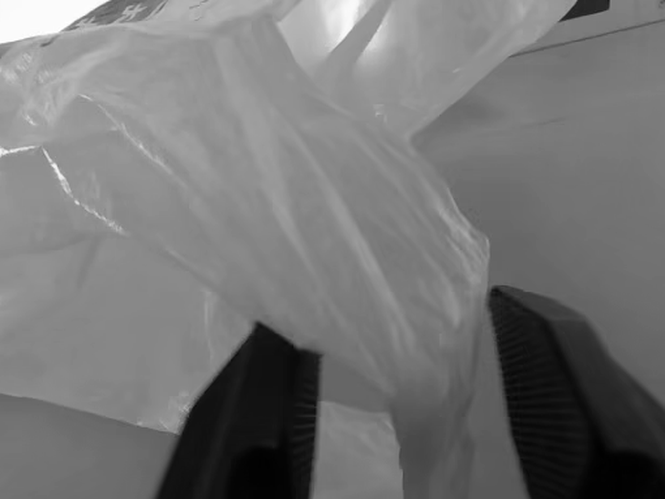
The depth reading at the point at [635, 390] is 6.5cm.
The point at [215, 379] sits 6.9cm from the camera.
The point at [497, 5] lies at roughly 28.4cm from the camera.
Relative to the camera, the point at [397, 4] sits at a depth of 26.6cm.
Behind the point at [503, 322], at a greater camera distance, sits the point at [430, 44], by 19.5cm.
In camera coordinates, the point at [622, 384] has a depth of 6.5cm.
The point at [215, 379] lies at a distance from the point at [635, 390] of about 5.6cm.
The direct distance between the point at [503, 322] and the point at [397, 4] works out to 22.4cm.
